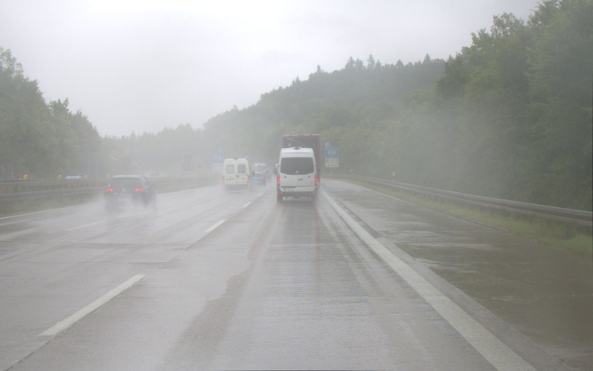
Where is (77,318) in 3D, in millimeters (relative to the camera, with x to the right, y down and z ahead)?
(-2252, 1414, 10994)

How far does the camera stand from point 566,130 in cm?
4042

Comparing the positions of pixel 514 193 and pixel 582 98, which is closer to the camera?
pixel 582 98

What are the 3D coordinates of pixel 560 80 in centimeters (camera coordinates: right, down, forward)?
(935, -352, 3719)

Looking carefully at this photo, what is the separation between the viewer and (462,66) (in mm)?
71154

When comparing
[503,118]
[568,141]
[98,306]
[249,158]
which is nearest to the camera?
[98,306]

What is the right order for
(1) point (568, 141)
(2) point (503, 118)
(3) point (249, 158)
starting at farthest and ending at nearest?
(3) point (249, 158) → (2) point (503, 118) → (1) point (568, 141)

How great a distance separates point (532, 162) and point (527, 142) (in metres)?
4.58

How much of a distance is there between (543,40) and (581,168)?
839 centimetres

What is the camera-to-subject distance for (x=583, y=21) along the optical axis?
37171mm

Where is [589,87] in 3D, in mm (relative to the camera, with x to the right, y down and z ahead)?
(10360, -3270, 37147)

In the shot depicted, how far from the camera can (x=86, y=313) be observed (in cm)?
1139

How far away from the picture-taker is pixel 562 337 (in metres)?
9.85

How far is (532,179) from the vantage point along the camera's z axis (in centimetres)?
4808

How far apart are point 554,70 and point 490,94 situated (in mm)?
14699

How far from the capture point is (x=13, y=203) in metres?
39.1

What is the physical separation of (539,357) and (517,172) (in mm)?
41952

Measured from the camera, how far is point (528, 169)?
44450 millimetres

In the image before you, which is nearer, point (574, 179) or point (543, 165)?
point (574, 179)

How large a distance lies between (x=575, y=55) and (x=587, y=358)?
29224 mm

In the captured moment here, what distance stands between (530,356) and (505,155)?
45293 millimetres

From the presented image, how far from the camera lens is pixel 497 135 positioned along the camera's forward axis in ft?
177
